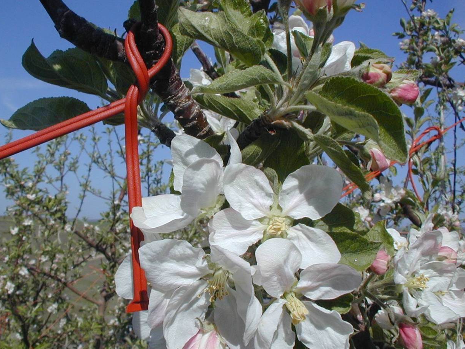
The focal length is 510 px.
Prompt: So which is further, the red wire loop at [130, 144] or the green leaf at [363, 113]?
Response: the red wire loop

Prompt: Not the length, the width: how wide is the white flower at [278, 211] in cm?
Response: roughly 4.2 cm

